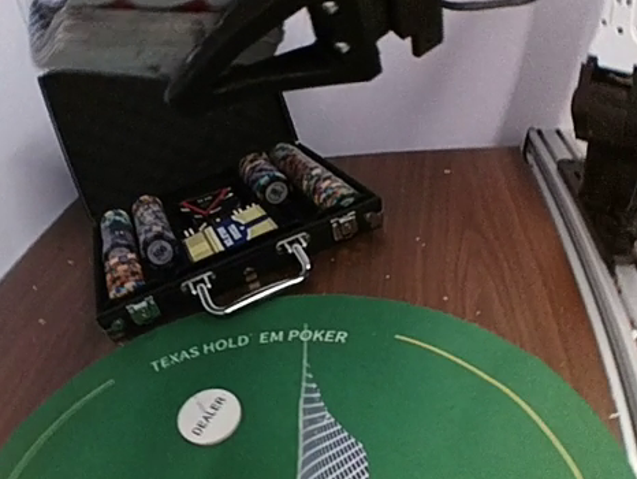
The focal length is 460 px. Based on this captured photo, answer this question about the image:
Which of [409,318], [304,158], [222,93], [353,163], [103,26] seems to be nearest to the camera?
[103,26]

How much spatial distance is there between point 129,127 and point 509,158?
0.485 metres

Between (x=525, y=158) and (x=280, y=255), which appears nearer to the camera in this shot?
(x=280, y=255)

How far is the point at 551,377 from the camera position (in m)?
0.280

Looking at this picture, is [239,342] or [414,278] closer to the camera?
[239,342]

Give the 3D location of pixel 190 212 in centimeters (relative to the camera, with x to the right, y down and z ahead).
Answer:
(-15.0, -3.3, 52.8)

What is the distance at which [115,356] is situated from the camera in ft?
1.218

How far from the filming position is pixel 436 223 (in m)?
0.457

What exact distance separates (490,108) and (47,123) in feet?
2.262

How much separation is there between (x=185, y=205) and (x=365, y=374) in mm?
328

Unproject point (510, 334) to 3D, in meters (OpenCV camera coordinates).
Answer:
(0.145, 0.069, 0.321)

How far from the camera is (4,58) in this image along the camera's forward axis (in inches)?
22.34

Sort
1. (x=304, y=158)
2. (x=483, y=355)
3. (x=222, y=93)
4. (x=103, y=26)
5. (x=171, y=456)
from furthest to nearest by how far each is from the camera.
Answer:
(x=304, y=158), (x=483, y=355), (x=171, y=456), (x=222, y=93), (x=103, y=26)

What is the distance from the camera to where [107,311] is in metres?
0.380

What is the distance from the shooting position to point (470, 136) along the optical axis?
2.010 ft

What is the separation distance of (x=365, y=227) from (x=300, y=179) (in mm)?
99

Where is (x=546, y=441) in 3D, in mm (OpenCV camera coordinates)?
(143, 121, 242)

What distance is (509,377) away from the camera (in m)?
0.288

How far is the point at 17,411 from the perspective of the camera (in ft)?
1.092

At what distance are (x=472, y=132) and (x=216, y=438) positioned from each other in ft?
1.697

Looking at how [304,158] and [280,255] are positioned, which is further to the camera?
[304,158]

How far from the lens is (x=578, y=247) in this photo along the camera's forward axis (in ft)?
1.268

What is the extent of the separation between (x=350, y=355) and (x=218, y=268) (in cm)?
15.0
